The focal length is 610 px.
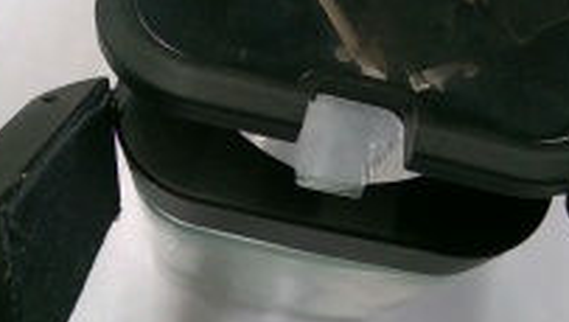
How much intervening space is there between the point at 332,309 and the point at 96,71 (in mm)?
101

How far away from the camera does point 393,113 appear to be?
0.07m

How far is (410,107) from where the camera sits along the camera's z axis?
0.07 meters

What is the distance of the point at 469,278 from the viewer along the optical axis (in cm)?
17.7

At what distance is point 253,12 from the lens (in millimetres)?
80

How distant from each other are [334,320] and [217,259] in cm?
6.9

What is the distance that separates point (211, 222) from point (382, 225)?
0.02m

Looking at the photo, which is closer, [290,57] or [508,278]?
[290,57]

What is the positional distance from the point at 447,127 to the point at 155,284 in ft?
0.37

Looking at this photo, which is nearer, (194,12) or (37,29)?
(194,12)

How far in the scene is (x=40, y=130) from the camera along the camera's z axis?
81mm

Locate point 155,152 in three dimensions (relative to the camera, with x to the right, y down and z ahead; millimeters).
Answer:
(-17, -1, 83)

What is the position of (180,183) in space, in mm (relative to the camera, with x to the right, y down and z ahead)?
(-14, 3, 81)

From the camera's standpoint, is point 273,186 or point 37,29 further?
point 37,29

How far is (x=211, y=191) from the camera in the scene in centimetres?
8.1

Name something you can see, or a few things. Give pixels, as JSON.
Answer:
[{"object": "clear container", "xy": [306, 261]}]

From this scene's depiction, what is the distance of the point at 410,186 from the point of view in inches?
3.33

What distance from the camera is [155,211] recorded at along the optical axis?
0.304ft
